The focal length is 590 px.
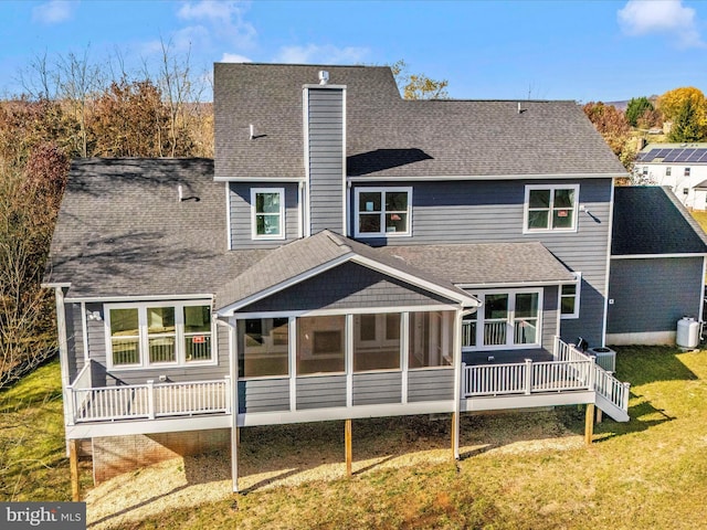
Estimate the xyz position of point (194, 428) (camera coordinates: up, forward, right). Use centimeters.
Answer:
(-351, 1269, -339)

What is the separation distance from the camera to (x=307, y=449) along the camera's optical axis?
14578mm

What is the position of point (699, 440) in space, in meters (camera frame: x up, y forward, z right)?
(-4.16, 14.08, 8.23)

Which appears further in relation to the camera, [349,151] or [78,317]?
[349,151]

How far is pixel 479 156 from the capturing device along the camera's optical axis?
16.6 m

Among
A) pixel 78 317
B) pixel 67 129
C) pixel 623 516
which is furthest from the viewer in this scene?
pixel 67 129

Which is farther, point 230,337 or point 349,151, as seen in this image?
point 349,151

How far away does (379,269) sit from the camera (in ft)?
41.2

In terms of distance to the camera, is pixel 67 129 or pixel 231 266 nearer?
pixel 231 266

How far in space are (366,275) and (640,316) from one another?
39.7ft

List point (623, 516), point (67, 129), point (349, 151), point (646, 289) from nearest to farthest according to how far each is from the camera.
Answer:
point (623, 516), point (349, 151), point (646, 289), point (67, 129)

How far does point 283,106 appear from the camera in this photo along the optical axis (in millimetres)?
17328

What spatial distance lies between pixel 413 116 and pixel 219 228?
6.78 metres

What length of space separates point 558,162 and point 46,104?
29.4m

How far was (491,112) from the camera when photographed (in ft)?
60.3

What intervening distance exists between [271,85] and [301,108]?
1.42 m

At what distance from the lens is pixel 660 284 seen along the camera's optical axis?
2003 centimetres

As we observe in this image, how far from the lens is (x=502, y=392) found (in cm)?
1377

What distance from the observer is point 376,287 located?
12.7m

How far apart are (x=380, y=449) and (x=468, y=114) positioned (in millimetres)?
10300

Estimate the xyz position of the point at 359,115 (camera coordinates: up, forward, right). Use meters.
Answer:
(4.47, 17.70, 0.18)

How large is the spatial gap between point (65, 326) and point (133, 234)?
2.79m

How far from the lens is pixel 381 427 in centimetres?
1562
